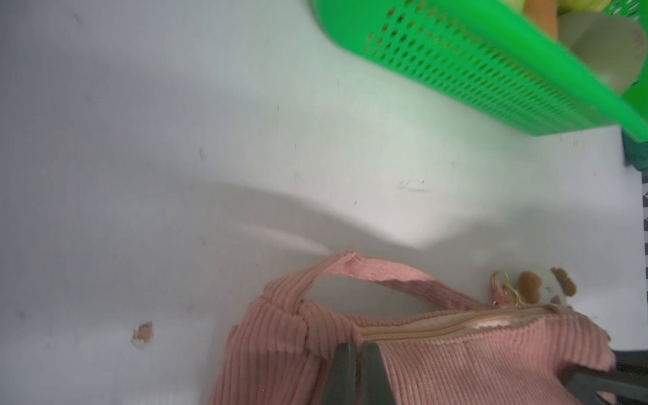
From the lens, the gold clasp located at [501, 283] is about 22.7 cm away.
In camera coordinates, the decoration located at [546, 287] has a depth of 24.8 cm.
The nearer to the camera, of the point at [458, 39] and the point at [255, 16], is the point at [458, 39].
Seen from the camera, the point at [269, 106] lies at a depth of 16.7 cm.
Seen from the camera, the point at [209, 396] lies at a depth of 13.3 cm.
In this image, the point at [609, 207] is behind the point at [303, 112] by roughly 17.1 cm.
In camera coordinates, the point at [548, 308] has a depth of 14.9 cm.
